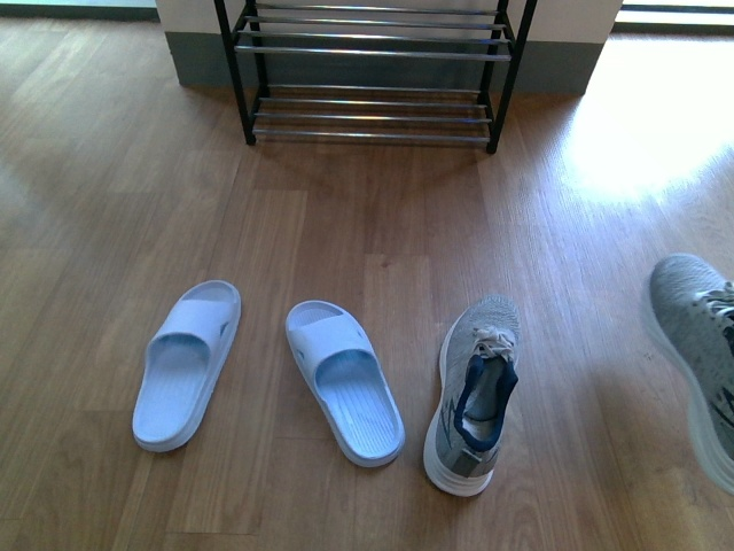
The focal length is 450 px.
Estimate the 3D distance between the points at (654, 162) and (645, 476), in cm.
67.7
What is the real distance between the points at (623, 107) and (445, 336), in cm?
82.3
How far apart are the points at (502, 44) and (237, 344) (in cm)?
71.7
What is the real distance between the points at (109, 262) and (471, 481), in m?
0.645
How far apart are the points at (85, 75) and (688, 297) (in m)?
1.298
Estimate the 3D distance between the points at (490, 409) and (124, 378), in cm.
48.5
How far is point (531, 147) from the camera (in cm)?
94.5
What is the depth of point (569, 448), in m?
0.570
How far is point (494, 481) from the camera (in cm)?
52.8
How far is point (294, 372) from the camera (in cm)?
61.5
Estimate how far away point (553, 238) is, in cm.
79.1
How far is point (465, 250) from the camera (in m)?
0.760
